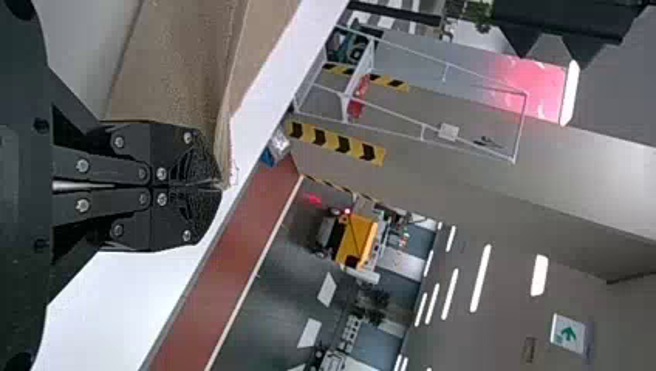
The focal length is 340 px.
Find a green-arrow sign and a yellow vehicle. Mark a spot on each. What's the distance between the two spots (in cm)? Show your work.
Green-arrow sign: pixel (568, 333), depth ≈ 256.8 cm
Yellow vehicle: pixel (347, 231), depth ≈ 476.2 cm
Difference in the image plane ≈ 168.8 cm
Depth difference = 476.2 - 256.8 = 219.4 cm
Distance = sqrt(difference in the image plane^2 + depth difference^2) = sqrt(168.8^2 + 219.4^2) = 276.8 cm
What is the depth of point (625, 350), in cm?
221.0
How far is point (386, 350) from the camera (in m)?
14.150
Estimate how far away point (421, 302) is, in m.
12.583
